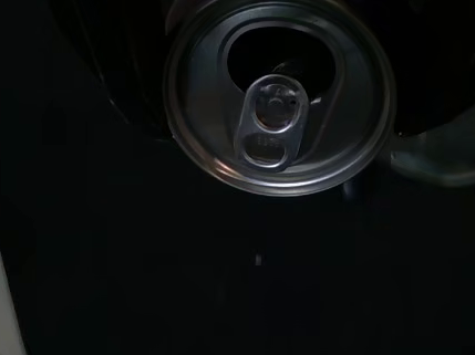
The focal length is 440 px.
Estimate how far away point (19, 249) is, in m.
0.612
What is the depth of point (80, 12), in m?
0.063
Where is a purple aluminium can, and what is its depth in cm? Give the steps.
Position in the image: (289, 30)
Endpoints: (172, 46), (408, 58)
Apparent span = sqrt((408 - 172)**2 + (58 - 46)**2) = 236 px
Physical span ~ 4.4 cm
Depth = focal length * physical span / apparent span = 440 * 4.4 / 236 = 8.2 cm
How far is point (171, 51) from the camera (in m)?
0.084
